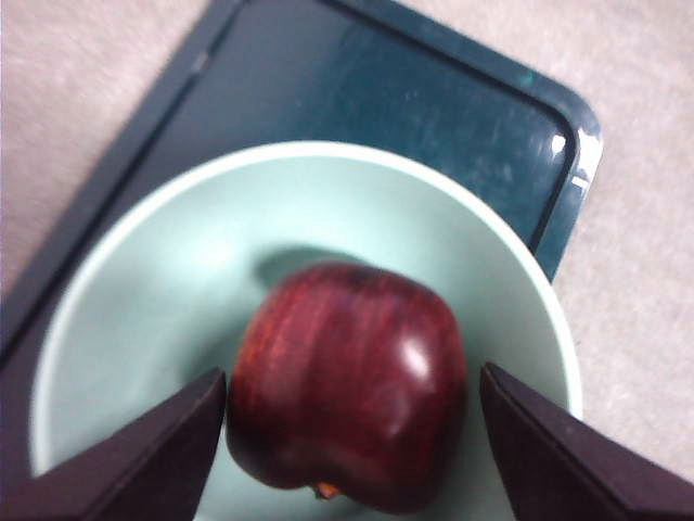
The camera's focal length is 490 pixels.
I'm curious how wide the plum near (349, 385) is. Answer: 54 mm
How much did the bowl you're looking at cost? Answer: I can't tell what the bowl cost just by looking at it.
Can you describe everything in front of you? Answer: A shiny dark red fruit, which looks like a plum, sits in a pale green bowl, with my two dark gripper fingers on either side of it. The bowl rests on a dark blue-black tray with rounded corners. The tray lies on a speckled greyish-beige surface.
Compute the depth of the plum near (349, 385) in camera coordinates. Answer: 104 mm
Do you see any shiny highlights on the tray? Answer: Yes, near its corner.
